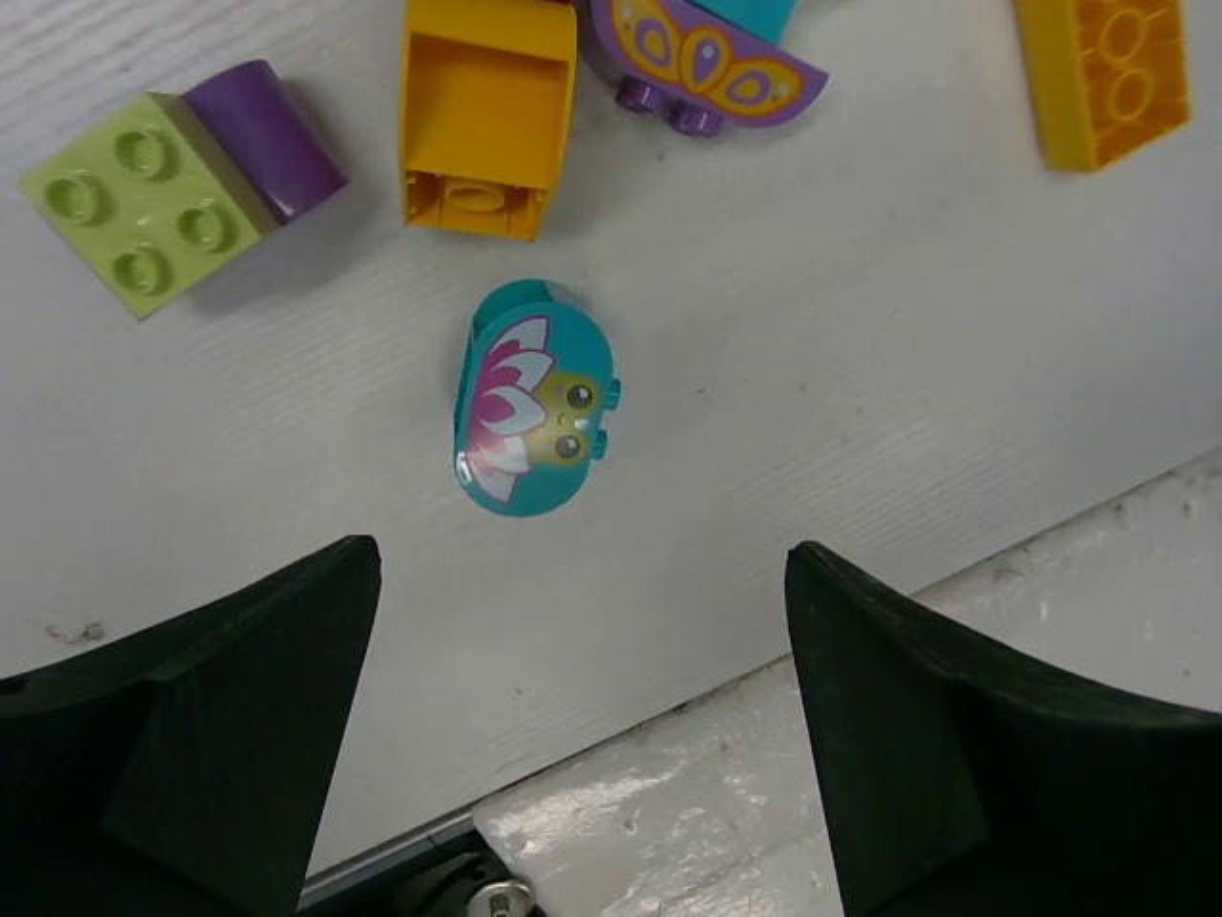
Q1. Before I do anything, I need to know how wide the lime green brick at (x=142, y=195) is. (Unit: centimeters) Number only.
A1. 3.4

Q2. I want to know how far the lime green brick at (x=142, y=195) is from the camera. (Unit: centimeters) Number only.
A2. 14.2

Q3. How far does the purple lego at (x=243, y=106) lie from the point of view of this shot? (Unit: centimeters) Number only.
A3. 15.9

